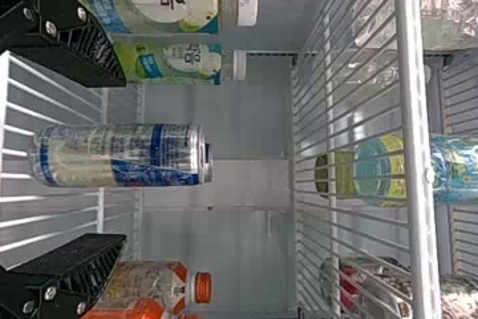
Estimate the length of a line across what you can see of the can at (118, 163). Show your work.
Real span ≈ 4.8 cm
Edge pixels: (118, 125), (118, 185)
Span in the image = 185 − 125 = 60 px
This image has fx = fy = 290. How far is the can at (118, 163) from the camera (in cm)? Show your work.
Depth = focal length × real span / span in the image = 290 × 4.8 / 60 = 23.2 cm
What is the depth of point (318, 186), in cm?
39.8
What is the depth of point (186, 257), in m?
0.52
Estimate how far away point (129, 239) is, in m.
0.49
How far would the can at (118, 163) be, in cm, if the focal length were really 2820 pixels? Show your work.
Depth = focal length × real span / span in the image = 2820 × 4.8 / 60 = 225.6 cm
